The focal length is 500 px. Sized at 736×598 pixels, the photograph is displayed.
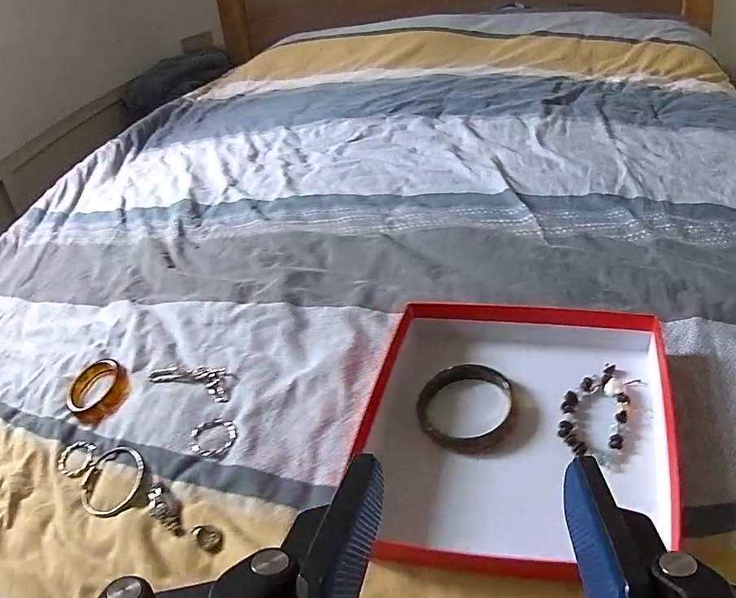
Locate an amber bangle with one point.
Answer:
[95, 390]

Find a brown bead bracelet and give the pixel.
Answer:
[597, 416]

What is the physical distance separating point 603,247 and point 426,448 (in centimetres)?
30.2

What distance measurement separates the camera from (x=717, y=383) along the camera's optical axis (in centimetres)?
31.4

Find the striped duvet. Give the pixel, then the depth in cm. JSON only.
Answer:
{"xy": [463, 176], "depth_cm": 67.8}

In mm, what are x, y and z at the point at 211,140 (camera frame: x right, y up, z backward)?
(-369, 361, -1077)

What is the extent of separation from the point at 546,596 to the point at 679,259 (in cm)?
37.5

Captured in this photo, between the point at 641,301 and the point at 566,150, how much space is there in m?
0.386

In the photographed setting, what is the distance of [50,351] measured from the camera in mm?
542

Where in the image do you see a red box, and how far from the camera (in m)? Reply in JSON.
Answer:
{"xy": [668, 403], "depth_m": 0.281}

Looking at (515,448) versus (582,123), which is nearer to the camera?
(515,448)

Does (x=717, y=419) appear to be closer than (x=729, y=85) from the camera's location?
Yes

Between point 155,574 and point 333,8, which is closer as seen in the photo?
point 155,574

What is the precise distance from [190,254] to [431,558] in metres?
0.521

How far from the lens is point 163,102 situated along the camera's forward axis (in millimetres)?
1791

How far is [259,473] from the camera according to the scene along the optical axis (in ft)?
1.168

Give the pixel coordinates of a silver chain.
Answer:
(194, 377)

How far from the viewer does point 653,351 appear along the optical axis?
1.096ft

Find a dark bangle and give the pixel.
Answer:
(465, 410)

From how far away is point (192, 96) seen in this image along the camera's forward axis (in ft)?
4.833

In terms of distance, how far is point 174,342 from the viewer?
497 mm

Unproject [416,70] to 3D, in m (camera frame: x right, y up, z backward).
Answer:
(0.105, 0.604, -1.228)

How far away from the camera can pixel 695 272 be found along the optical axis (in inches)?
16.76
